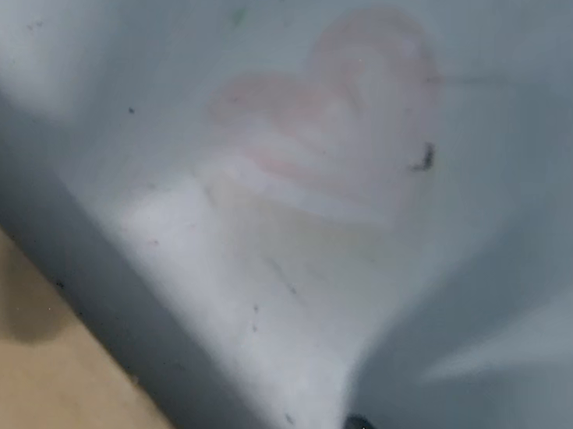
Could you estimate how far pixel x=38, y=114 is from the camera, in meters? Depth: 0.099 meters.
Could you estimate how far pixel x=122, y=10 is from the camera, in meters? Depth: 0.090 meters.
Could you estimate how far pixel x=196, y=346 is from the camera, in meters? Depth: 0.112 meters.
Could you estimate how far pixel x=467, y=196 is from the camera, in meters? Depth: 0.094 meters.
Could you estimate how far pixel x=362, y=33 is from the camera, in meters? Depth: 0.087 meters.
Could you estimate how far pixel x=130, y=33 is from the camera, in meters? Depth: 0.091 meters.
